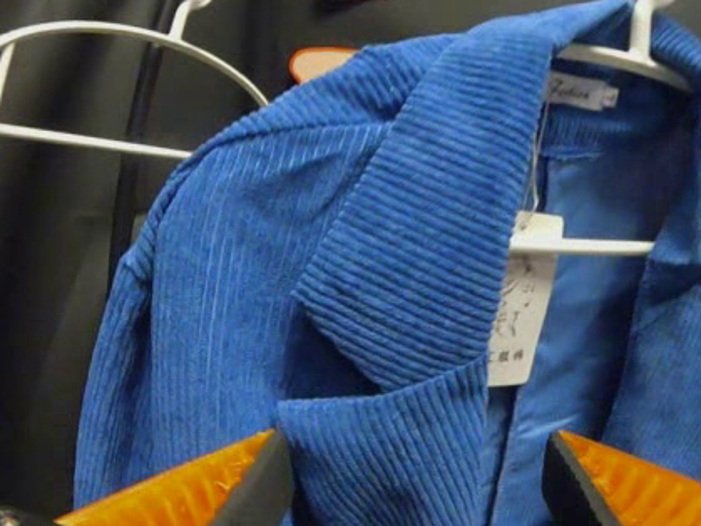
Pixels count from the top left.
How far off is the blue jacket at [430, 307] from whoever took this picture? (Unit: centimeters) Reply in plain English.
That's 17.0 cm.

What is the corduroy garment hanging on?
A white hanger

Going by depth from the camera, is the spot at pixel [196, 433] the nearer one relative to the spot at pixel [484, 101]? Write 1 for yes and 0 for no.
0

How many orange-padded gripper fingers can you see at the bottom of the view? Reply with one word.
Two

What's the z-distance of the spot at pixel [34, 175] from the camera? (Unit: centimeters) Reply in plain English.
Estimated at 62.8 cm.

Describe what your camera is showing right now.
A blue corduroy garment with a wide collar hangs on a white hanger, with a paper tag dangling inside its open front. Another white hanger is at the upper left against a dark background. My two gripper fingers with orange pads reach in from the bottom of the view.

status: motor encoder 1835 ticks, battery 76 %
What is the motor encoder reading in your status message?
The motor encoder reads 1835 ticks.

